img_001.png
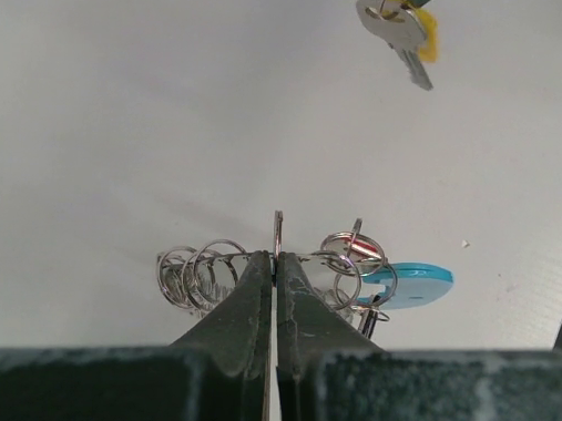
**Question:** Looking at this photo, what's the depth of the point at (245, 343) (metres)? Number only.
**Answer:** 0.080

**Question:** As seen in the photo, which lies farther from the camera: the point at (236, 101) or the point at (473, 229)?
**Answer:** point at (236, 101)

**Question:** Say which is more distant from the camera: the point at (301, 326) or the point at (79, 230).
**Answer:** point at (79, 230)

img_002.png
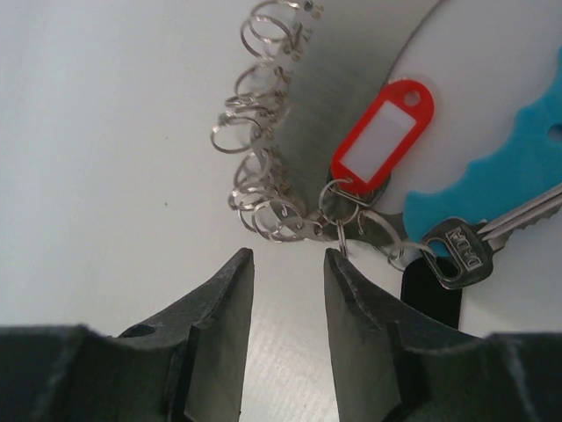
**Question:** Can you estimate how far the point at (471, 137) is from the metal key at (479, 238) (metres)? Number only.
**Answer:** 0.036

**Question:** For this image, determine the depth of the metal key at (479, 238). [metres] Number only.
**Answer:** 0.132

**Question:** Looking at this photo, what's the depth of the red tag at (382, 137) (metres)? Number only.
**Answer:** 0.144

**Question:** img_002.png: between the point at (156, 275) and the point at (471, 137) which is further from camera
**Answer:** point at (156, 275)

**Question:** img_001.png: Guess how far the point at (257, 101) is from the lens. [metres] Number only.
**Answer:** 0.370

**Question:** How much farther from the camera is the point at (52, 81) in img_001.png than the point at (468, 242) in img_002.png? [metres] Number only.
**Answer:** 0.268

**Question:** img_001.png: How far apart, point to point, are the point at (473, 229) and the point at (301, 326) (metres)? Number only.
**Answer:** 0.262

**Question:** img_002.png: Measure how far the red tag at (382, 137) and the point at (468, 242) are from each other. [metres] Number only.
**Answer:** 0.050

